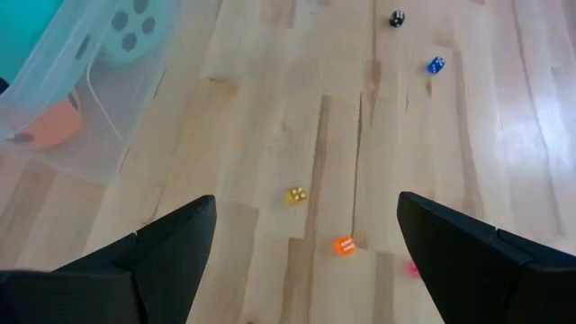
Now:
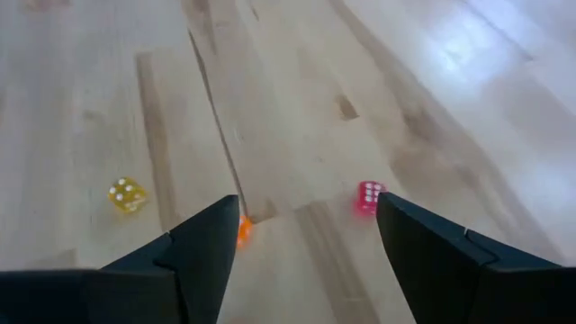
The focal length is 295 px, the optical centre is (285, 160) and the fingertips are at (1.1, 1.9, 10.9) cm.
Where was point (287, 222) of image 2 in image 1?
[370, 258]
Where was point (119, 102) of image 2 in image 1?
[304, 126]
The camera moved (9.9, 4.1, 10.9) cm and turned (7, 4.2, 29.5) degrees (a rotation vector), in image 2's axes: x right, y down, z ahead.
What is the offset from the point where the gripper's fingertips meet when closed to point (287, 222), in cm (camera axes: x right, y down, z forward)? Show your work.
In image 1: (370, 258)
Lens distortion: small
Without the rotation = (370, 258) rotated by (-7, -4.2, -29.5) degrees = (397, 244)
Shift in x = 397 − 287 = 110 px
Pixels from centre = 397 − 285 = 112 px
Depth = (focal length × move right − pixels from centre × move ahead) ÷ shift = (295 × 9.9 − 112 × 10.9) ÷ 110 = (2920.5 − 1220.8) ÷ 110 = 1699.7 ÷ 110 = 15.5 cm
Right of the camera = (x − centre x) × depth ÷ focal length = (287 − 285) × 15.5 ÷ 295 = 0.1 cm
Down from the camera = (y − centre y) × depth ÷ focal length = (222 − 160) × 15.5 ÷ 295 = 3.3 cm
From the fingertips = (right, down, depth) − fingertips = (0.1, 3.3, 15.5) − (1.1, 1.9, 10.9) = (-1.0, 1.4, 4.6) cm
Would the fingertips close on that exact spot? no
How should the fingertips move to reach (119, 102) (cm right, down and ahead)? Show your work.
In image 1: (304, 126)
Lens distortion: small
Without the rotation = (304, 126) rotated by (-7, -4.2, -29.5) degrees = (273, 161)
Shift in x = 273 − 119 = 154 px
Pixels from centre = 273 − 285 = -12 px
Depth = (focal length × move right − pixels from centre × move ahead) ÷ shift = (295 × 9.9 − (-12) × 10.9) ÷ 154 = (2920.5 − (-130.8)) ÷ 154 = 3051.3 ÷ 154 = 19.8 cm
Right of the camera ≈ -11.3 cm
Down from the camera ≈ -4.0 cm
From the fingertips = (right, down, depth) − fingertips = (-11.3, -4.0, 19.8) − (1.1, 1.9, 10.9) = (-12.4, -5.9, 8.9) cm
Would the fingertips close on that exact spot? no
